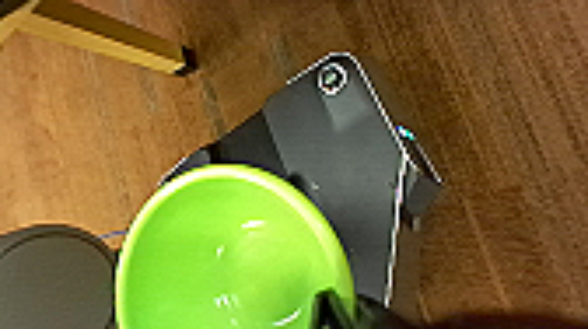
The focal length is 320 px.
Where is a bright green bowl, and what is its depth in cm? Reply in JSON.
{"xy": [232, 257], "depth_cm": 17.4}
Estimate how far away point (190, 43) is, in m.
1.15
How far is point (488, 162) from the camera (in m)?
0.74
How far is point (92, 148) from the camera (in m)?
1.49
